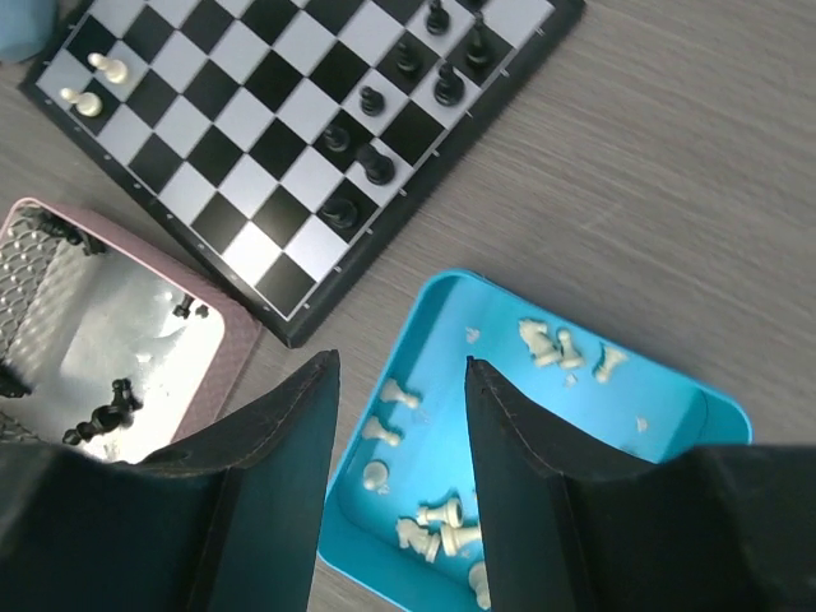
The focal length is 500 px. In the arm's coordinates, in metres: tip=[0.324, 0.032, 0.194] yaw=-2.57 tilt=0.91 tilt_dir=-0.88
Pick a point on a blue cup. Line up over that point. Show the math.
Blue cup: at (27, 19)
Spot straight below the gripper: (447, 342)
Error right in the image ≈ -0.290 m
Error up in the image ≈ 0.220 m
Image right, in the arm's axes = (cos(yaw), sin(yaw)) = (cos(-2.57), sin(-2.57)) = (-0.841, -0.541)
Image up, in the arm's axes = (-sin(yaw), cos(yaw)) = (0.541, -0.841)
Move = error right × image right + error up × image up = -0.290 × (-0.841, -0.541) + 0.220 × (0.541, -0.841) = (0.363, -0.028) m
Goal = tip + move = (0.324, 0.032) + (0.363, -0.028) = (0.687, 0.004) m
Distance to move = √(0.363² + (-0.028)²) = 0.364 m
Lined up before moving (within 0.02 m)? 0.364 ≥ 0.02, so no
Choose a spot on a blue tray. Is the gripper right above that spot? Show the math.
Blue tray: at (681, 411)
Spot straight below the gripper: (447, 342)
Error right in the image ≈ 0.142 m
Error up in the image ≈ -0.040 m
Image right, in the arm's axes = (cos(yaw), sin(yaw)) = (cos(-2.57), sin(-2.57)) = (-0.841, -0.541)
Image up, in the arm's axes = (-sin(yaw), cos(yaw)) = (0.541, -0.841)
Move = error right × image right + error up × image up = 0.142 × (-0.841, -0.541) + (-0.040) × (0.541, -0.841) = (-0.141, -0.043) m
Goal = tip + move = (0.324, 0.032) + (-0.141, -0.043) = (0.183, -0.011) m
Distance to move = √((-0.141)² + (-0.043)²) = 0.147 m
Lined up (within 0.02 m)? 0.147 ≥ 0.02, so no
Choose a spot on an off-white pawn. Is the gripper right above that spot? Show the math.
Off-white pawn: at (89, 105)
Spot straight below the gripper: (447, 342)
Error right in the image ≈ -0.247 m
Error up in the image ≈ 0.161 m
Image right, in the arm's axes = (cos(yaw), sin(yaw)) = (cos(-2.57), sin(-2.57)) = (-0.841, -0.541)
Image up, in the arm's axes = (-sin(yaw), cos(yaw)) = (0.541, -0.841)
Move = error right × image right + error up × image up = -0.247 × (-0.841, -0.541) + 0.161 × (0.541, -0.841) = (0.295, -0.002) m
Goal = tip + move = (0.324, 0.032) + (0.295, -0.002) = (0.619, 0.030) m
Distance to move = √(0.295² + (-0.002)²) = 0.295 m
Lined up (within 0.02 m)? 0.295 ≥ 0.02, so no
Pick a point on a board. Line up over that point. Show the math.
Board: at (225, 105)
Spot straight below the gripper: (447, 342)
Error right in the image ≈ -0.148 m
Error up in the image ≈ 0.157 m
Image right, in the arm's axes = (cos(yaw), sin(yaw)) = (cos(-2.57), sin(-2.57)) = (-0.841, -0.541)
Image up, in the arm's axes = (-sin(yaw), cos(yaw)) = (0.541, -0.841)
Move = error right × image right + error up × image up = -0.148 × (-0.841, -0.541) + 0.157 × (0.541, -0.841) = (0.209, -0.052) m
Goal = tip + move = (0.324, 0.032) + (0.209, -0.052) = (0.533, -0.020) m
Distance to move = √(0.209² + (-0.052)²) = 0.215 m
Lined up before moving (within 0.02 m)? 0.215 ≥ 0.02, so no
